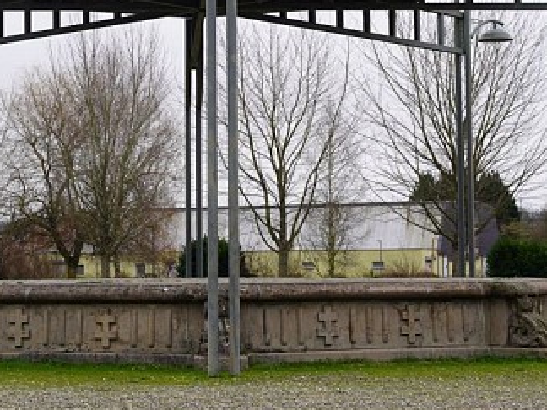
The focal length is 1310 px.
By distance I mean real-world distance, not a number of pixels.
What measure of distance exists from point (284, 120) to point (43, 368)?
26.7m

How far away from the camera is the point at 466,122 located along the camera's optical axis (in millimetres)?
21236

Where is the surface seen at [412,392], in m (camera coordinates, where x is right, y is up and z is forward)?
(1.22, -1.65, 11.66)

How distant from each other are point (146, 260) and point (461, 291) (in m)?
30.0

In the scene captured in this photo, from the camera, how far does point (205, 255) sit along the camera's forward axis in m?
25.5

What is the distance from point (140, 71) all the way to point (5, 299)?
29.3 meters

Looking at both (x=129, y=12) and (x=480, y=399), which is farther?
(x=129, y=12)

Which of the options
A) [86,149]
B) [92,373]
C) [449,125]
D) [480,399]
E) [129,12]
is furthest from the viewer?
[86,149]

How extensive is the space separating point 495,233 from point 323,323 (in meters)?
43.1

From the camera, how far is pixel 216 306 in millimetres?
13455

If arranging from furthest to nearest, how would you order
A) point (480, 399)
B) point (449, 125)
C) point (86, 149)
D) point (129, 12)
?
1. point (86, 149)
2. point (449, 125)
3. point (129, 12)
4. point (480, 399)

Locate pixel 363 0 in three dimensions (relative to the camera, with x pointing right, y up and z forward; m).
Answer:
(1.42, 3.22, 20.55)

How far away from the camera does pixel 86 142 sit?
141ft

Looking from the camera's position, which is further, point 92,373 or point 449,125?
point 449,125

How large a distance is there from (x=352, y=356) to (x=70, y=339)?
315cm

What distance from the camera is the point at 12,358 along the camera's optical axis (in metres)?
14.7

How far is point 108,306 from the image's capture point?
1447 cm

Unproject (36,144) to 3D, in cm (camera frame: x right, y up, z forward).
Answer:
(-807, 206, 4413)

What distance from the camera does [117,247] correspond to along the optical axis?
137ft

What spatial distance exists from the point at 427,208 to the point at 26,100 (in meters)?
15.1

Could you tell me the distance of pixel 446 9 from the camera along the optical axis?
753 inches

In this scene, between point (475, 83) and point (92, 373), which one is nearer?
point (92, 373)

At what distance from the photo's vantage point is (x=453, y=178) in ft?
121
